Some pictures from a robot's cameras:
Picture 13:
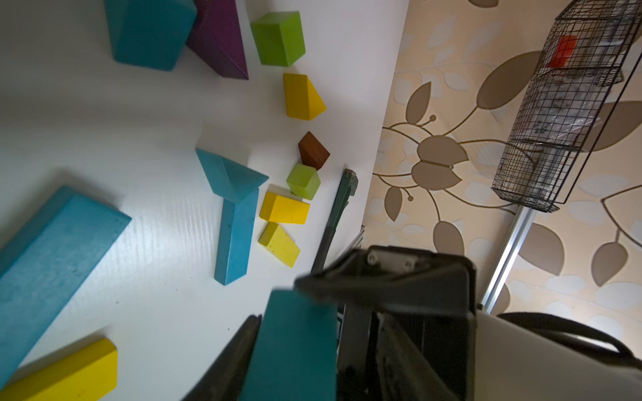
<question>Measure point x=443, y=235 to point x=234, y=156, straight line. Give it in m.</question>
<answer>0.694 m.</answer>
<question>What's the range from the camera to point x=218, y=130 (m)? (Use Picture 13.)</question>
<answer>0.180 m.</answer>
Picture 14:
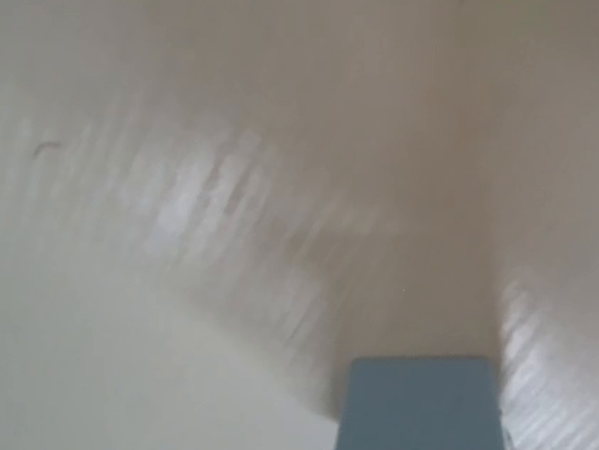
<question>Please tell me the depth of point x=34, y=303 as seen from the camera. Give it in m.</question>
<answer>0.104 m.</answer>
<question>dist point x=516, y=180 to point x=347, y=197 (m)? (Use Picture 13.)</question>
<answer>0.443 m.</answer>
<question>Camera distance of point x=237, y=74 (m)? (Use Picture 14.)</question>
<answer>0.076 m.</answer>
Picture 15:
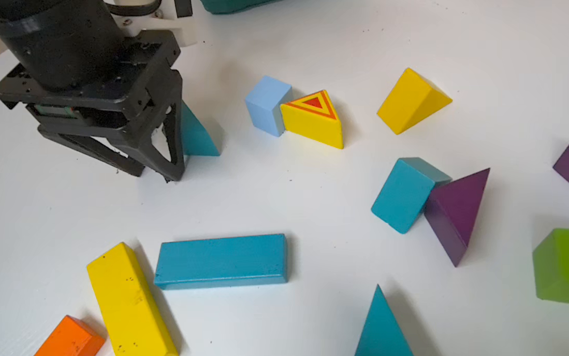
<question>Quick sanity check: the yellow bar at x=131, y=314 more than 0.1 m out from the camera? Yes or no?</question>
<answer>Yes.</answer>
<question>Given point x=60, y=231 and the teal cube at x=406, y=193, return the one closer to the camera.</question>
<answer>The teal cube at x=406, y=193.</answer>
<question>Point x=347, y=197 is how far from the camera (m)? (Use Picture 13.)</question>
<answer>0.464 m.</answer>
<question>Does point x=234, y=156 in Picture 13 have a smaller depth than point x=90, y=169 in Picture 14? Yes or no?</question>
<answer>No.</answer>
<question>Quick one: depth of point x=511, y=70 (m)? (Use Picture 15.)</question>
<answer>0.302 m.</answer>
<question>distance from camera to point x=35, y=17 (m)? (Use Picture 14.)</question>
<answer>0.078 m.</answer>
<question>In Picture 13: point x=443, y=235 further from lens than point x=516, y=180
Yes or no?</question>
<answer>Yes.</answer>
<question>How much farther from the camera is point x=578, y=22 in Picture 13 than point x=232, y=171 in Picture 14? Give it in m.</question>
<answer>0.339 m.</answer>
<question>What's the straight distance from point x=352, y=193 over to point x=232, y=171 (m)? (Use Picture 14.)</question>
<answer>0.020 m.</answer>
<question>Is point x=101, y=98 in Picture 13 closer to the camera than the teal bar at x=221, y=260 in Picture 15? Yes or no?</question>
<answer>Yes.</answer>
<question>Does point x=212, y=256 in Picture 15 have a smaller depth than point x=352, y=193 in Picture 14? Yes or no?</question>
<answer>No.</answer>
